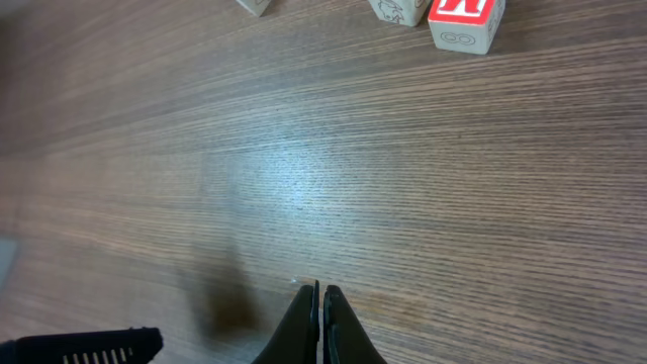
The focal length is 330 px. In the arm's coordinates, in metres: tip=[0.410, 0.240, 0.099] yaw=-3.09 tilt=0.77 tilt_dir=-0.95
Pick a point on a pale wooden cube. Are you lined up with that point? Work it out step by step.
Pale wooden cube: at (463, 19)
Going straight down, the gripper lands at: (407, 274)
Error right in the image ~ 0.042 m
Error up in the image ~ 0.132 m
Image right, in the arm's axes = (cos(yaw), sin(yaw)) = (cos(-3.09), sin(-3.09)) = (-0.999, -0.052)
Image up, in the arm's axes = (-sin(yaw), cos(yaw)) = (0.052, -0.999)
Move = error right * image right + error up * image up = 0.042 * (-0.999, -0.052) + 0.132 * (0.052, -0.999) = (-0.035, -0.134) m
Target = tip + move = (0.410, 0.240) + (-0.035, -0.134) = (0.375, 0.106) m
Length of the move = sqrt((-0.035)**2 + (-0.134)**2) = 0.138 m
Lined up (within 0.02 m)? 0.138 >= 0.02, so no
